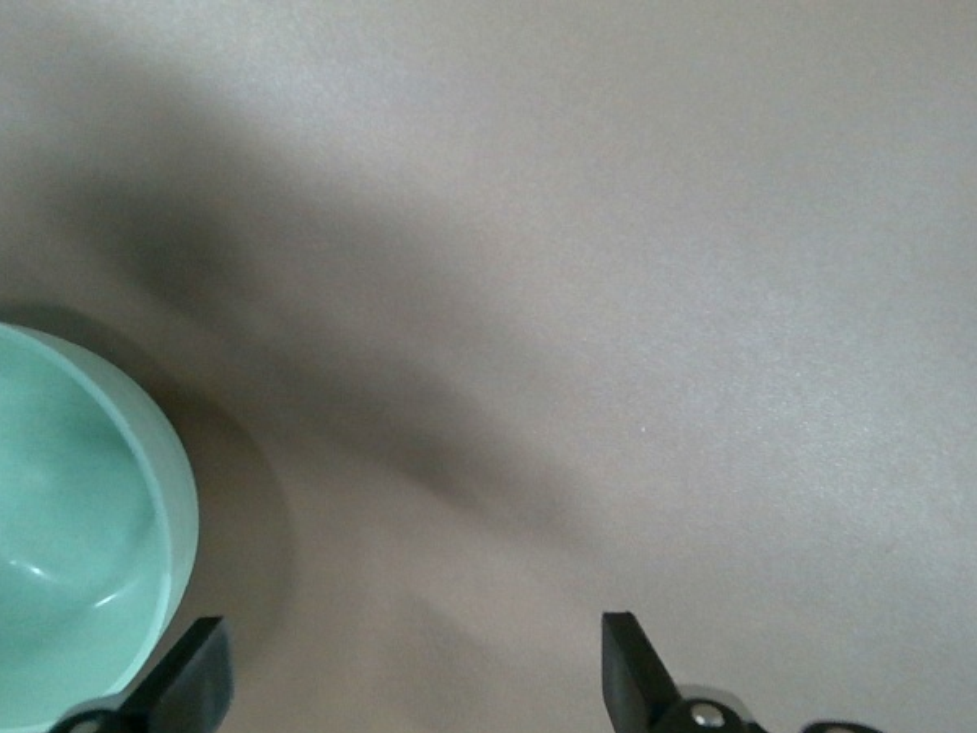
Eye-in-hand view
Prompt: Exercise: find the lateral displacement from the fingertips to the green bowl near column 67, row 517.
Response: left: 13.7 cm

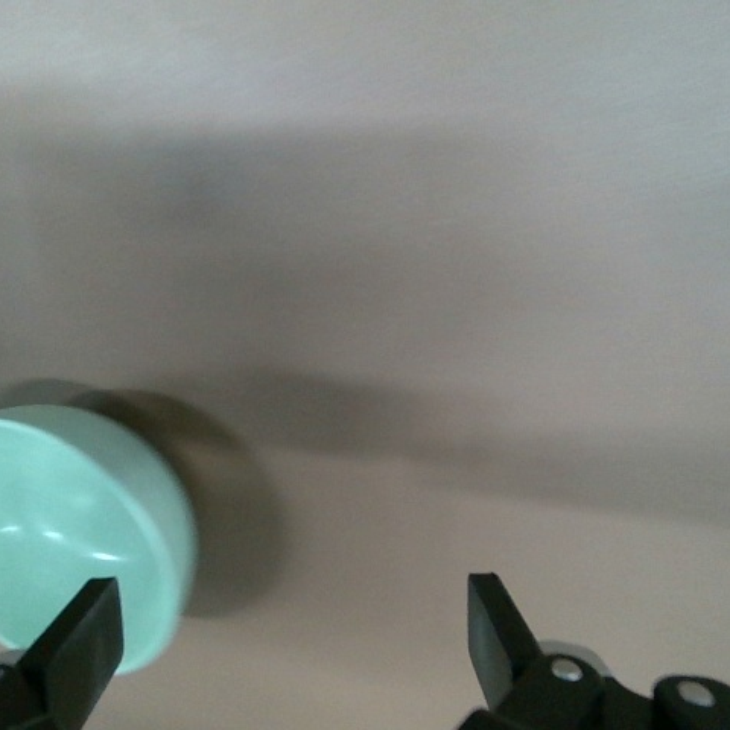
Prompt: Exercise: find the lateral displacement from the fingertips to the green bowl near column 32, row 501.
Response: left: 14.5 cm

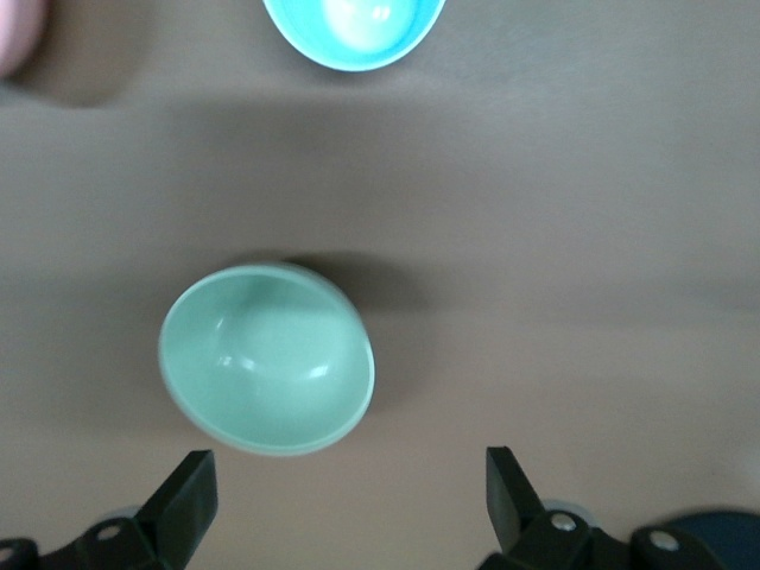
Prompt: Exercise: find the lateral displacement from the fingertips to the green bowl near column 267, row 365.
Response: left: 7.2 cm

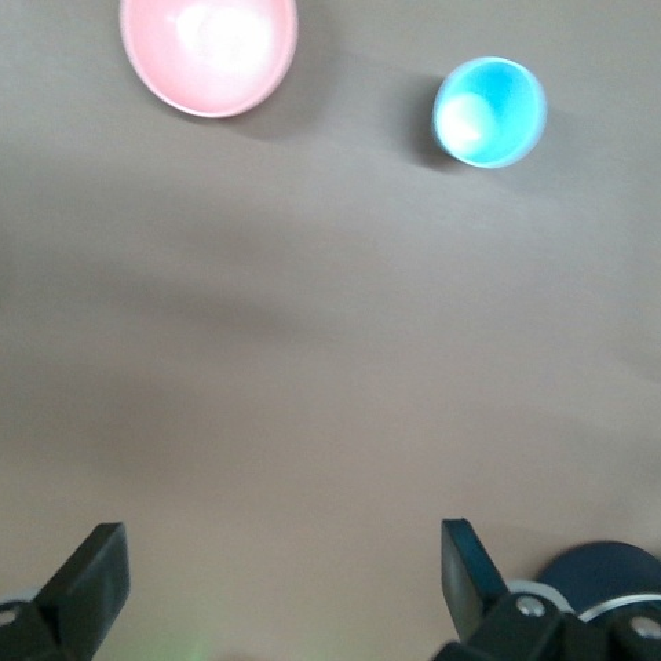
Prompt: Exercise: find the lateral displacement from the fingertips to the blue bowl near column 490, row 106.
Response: right: 15.8 cm

